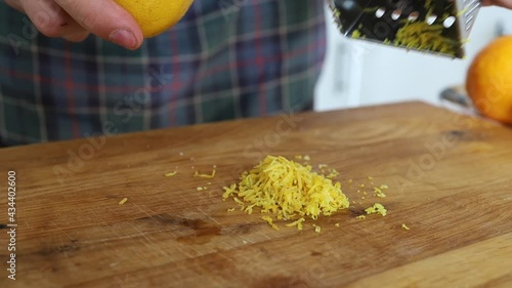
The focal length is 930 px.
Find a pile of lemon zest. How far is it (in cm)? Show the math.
Position in the image: (288, 190)
Opposite edges: (224, 187), (347, 199)
Size in pixels = sqrt((347 - 224)^2 + (199 - 187)^2) = 124 px
Real size ≈ 7.5 cm
Distance = focal length * real size / size in pixels = 930 * 7.5 / 124 = 56.2 cm
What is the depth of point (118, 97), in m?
0.75
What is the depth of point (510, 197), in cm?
58.8
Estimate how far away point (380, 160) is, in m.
0.64
